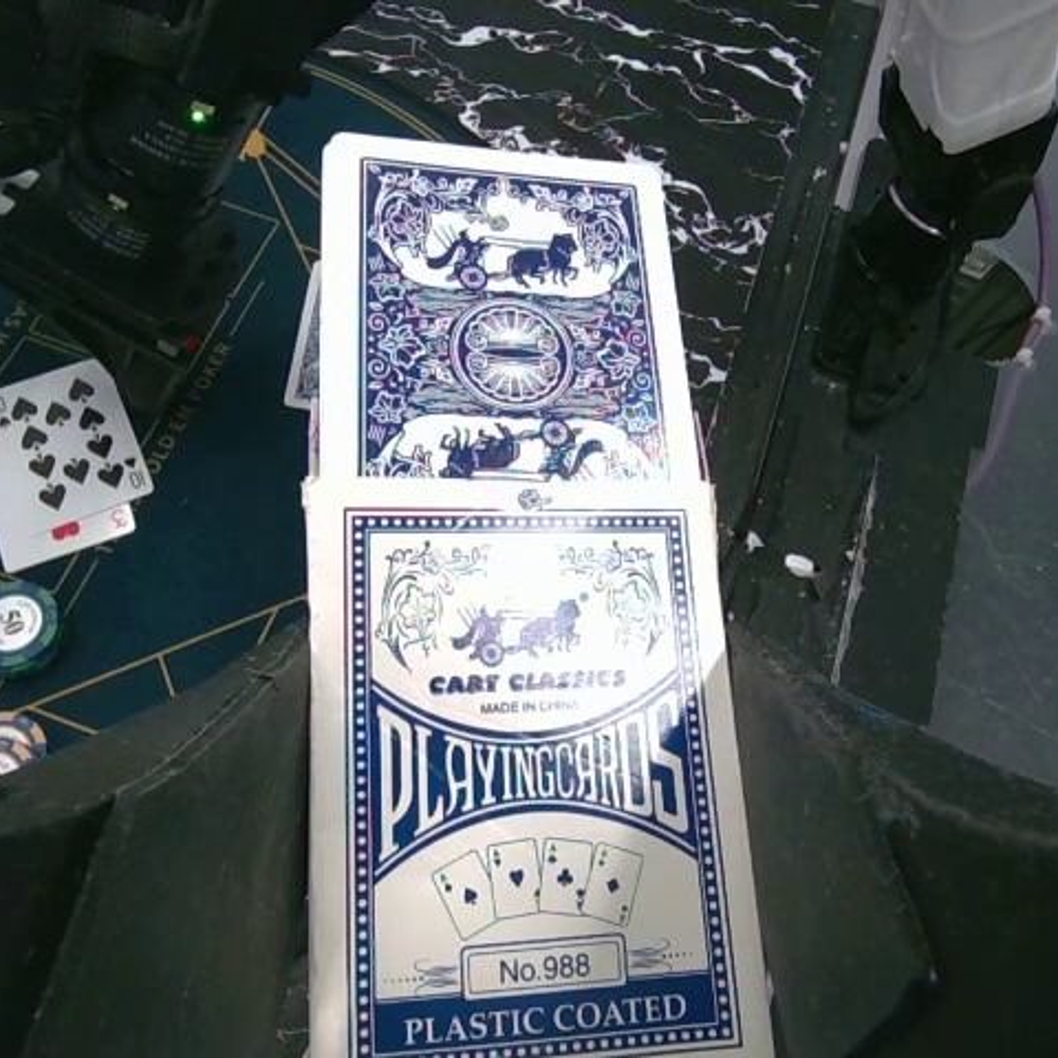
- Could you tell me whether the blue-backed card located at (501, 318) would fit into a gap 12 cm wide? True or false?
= True.
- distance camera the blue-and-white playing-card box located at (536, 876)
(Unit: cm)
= 12.0
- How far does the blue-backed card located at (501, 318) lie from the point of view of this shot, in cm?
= 15.1
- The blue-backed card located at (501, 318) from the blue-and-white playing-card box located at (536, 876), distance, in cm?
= 9.1
